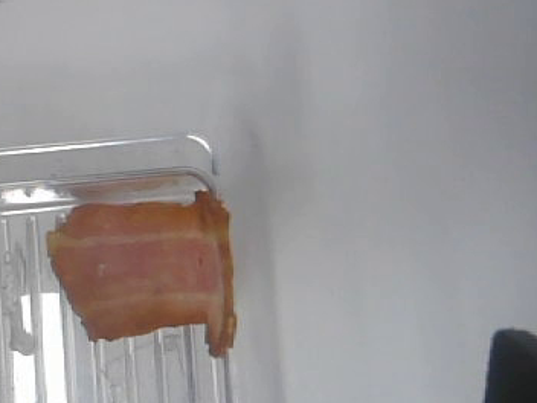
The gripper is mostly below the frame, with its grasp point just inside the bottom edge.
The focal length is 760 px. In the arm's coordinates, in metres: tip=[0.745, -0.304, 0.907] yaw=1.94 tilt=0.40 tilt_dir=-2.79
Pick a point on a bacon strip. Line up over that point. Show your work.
Bacon strip: pixel (141, 267)
Spot straight below the gripper: (208, 299)
Gap right in the picture ≈ -0.023 m
Gap up in the picture ≈ 0.012 m
Picture right, in the arm's axes = (cos(yaw), sin(yaw)) = (cos(1.94), sin(1.94)) = (-0.361, 0.933)
Picture up, in the arm's axes = (-sin(yaw), cos(yaw)) = (-0.933, -0.361)
Move = gap right * picture right + gap up * picture up = -0.023 * (-0.361, 0.933) + 0.012 * (-0.933, -0.361) = (-0.003, -0.026) m
Target = tip + move = (0.745, -0.304) + (-0.003, -0.026) = (0.742, -0.330) m
Length of the move = sqrt((-0.003)^2 + (-0.026)^2) = 0.026 m
Lined up already (within 0.02 m)? 0.026 >= 0.02, so no
